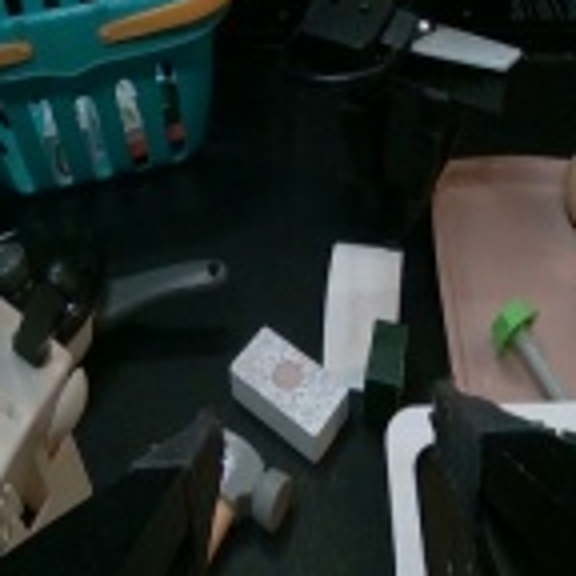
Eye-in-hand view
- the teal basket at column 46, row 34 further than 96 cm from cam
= no
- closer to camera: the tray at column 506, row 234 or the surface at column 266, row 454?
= surface at column 266, row 454
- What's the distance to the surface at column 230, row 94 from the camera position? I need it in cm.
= 60.0
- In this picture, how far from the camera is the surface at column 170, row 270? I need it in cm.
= 41.6
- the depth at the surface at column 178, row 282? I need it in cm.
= 41.1
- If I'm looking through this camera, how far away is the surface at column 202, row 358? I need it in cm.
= 42.1
